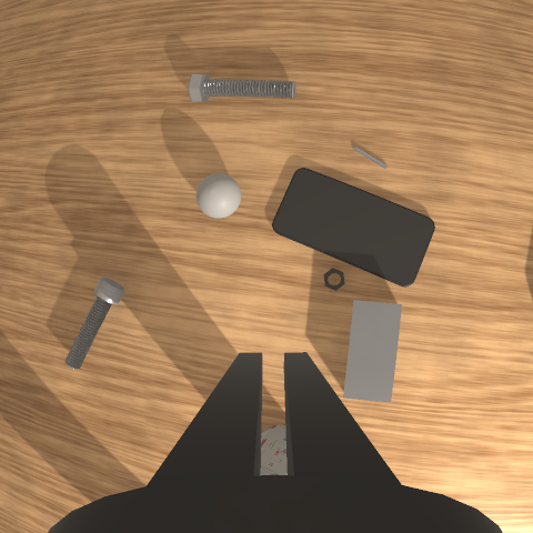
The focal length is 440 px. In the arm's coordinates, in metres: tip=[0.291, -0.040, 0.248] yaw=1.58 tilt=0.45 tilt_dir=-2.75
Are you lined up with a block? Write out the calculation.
Block: pixel (372, 351)
Where the gripper would land: (331, 324)
Gap right in the image ≈ 0.039 m
Gap up in the image ≈ -0.023 m
Image right, in the arm's axes = (cos(yaw), sin(yaw)) = (cos(1.58), sin(1.58)) = (-0.009, 1.000)
Image up, in the arm's axes = (-sin(yaw), cos(yaw)) = (-1.000, -0.009)
Move = gap right × image right + gap up × image up = 0.039 × (-0.009, 1.000) + (-0.023) × (-1.000, -0.009) = (0.023, 0.039) m
Target = tip + move = (0.291, -0.040) + (0.023, 0.039) = (0.314, -0.001) m
Distance to move = √(0.023² + 0.039²) = 0.045 m
Lined up (within 0.02 m)? 0.045 ≥ 0.02, so no
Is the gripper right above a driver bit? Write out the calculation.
Driver bit: pixel (370, 157)
Where the gripper would land: (331, 324)
Gap right in the image ≈ 0.045 m
Gap up in the image ≈ 0.170 m
Image right, in the arm's axes = (cos(yaw), sin(yaw)) = (cos(1.58), sin(1.58)) = (-0.009, 1.000)
Image up, in the arm's axes = (-sin(yaw), cos(yaw)) = (-1.000, -0.009)
Move = gap right × image right + gap up × image up = 0.045 × (-0.009, 1.000) + 0.170 × (-1.000, -0.009) = (-0.170, 0.043) m
Target = tip + move = (0.291, -0.040) + (-0.170, 0.043) = (0.121, 0.003) m
Distance to move = √((-0.170)² + 0.043²) = 0.175 m
Lined up (within 0.02 m)? 0.175 ≥ 0.02, so no
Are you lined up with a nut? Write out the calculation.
Nut: pixel (327, 279)
Where the gripper would land: (331, 324)
Gap right in the image ≈ -0.004 m
Gap up in the image ≈ 0.045 m
Image right, in the arm's axes = (cos(yaw), sin(yaw)) = (cos(1.58), sin(1.58)) = (-0.009, 1.000)
Image up, in the arm's axes = (-sin(yaw), cos(yaw)) = (-1.000, -0.009)
Move = gap right × image right + gap up × image up = -0.004 × (-0.009, 1.000) + 0.045 × (-1.000, -0.009) = (-0.045, -0.004) m
Target = tip + move = (0.291, -0.040) + (-0.045, -0.004) = (0.246, -0.044) m
Distance to move = √((-0.045)² + (-0.004)²) = 0.045 m
Lined up (within 0.02 m)? 0.045 ≥ 0.02, so no
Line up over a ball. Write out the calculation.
Ball: pixel (218, 195)
Where the gripper would land: (331, 324)
Gap right in the image ≈ -0.104 m
Gap up in the image ≈ 0.125 m
Image right, in the arm's axes = (cos(yaw), sin(yaw)) = (cos(1.58), sin(1.58)) = (-0.009, 1.000)
Image up, in the arm's axes = (-sin(yaw), cos(yaw)) = (-1.000, -0.009)
Move = gap right × image right + gap up × image up = -0.104 × (-0.009, 1.000) + 0.125 × (-1.000, -0.009) = (-0.124, -0.105) m
Target = tip + move = (0.291, -0.040) + (-0.124, -0.105) = (0.167, -0.145) m
Distance to move = √((-0.124)² + (-0.105)²) = 0.162 m
Lined up before the move (within 0.02 m)? 0.162 ≥ 0.02, so no
